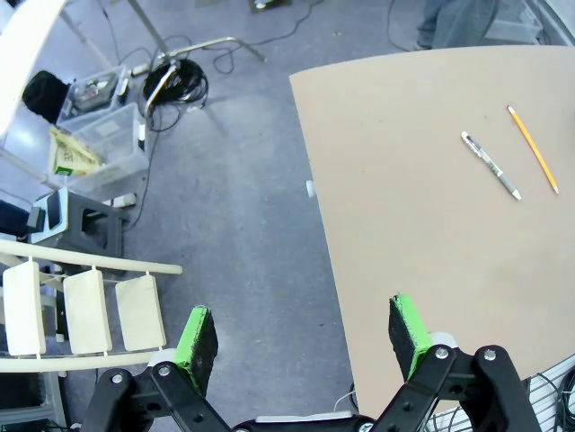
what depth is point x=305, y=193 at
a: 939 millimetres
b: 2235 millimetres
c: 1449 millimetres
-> c
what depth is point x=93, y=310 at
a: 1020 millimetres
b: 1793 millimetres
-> a
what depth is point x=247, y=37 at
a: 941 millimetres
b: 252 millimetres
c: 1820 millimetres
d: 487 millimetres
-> c
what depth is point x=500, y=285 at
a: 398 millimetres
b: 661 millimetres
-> a
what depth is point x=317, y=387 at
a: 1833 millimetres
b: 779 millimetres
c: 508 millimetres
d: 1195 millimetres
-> d
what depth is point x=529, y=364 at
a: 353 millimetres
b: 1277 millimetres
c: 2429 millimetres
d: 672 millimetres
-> a
